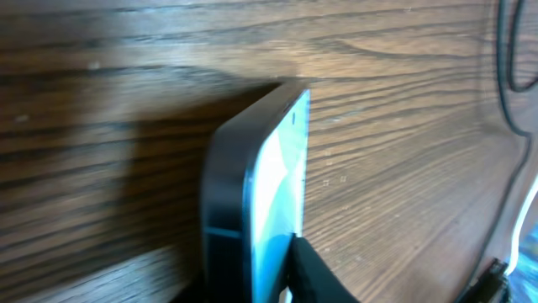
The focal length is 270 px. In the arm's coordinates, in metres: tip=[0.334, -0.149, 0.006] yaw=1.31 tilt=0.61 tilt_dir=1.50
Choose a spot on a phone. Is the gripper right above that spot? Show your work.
Phone: at (247, 268)
Spot straight below the gripper: (240, 221)
Offset right in the image ≈ -0.025 m, ignoring height (the point only appears right of the landing spot because of the viewpoint)
Offset up in the image ≈ 0.028 m, ignoring height (the point only appears below the landing spot because of the viewpoint)
Image right, in the arm's axes = (cos(yaw), sin(yaw)) = (cos(1.31), sin(1.31)) = (0.258, 0.966)
Image up, in the arm's axes = (-sin(yaw), cos(yaw)) = (-0.966, 0.258)
Move = offset right · image right + offset up · image up = -0.025 · (0.258, 0.966) + 0.028 · (-0.966, 0.258) = (-0.033, -0.017) m
New position = tip + move = (0.334, -0.149) + (-0.033, -0.017) = (0.301, -0.166) m
Distance to move = √((-0.033)² + (-0.017)²) = 0.037 m
Lined up (within 0.02 m)? 0.037 ≥ 0.02, so no
